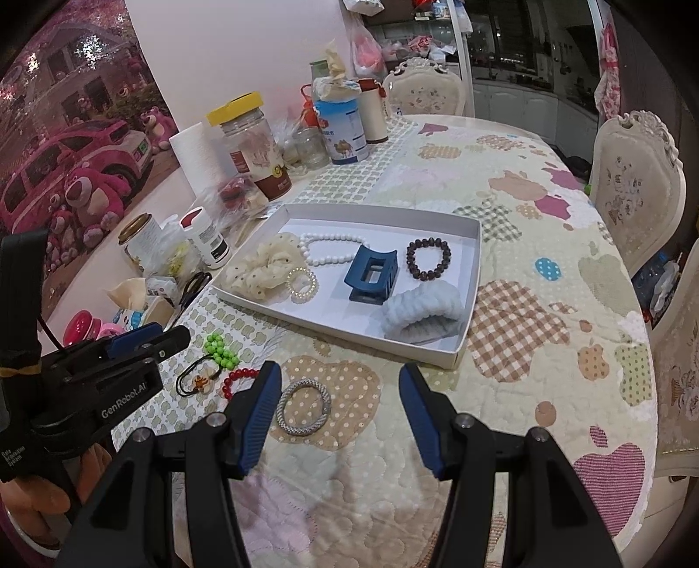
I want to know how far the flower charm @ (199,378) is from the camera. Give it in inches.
11.5 in
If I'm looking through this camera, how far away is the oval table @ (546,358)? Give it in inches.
8.1 in
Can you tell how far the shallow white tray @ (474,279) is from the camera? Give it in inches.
10.5 in
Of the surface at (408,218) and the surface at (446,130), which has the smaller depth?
the surface at (408,218)
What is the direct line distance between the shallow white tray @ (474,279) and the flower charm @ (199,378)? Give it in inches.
13.7 in
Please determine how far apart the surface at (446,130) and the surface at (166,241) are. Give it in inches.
31.4 in
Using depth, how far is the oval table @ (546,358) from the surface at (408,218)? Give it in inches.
10.5 in
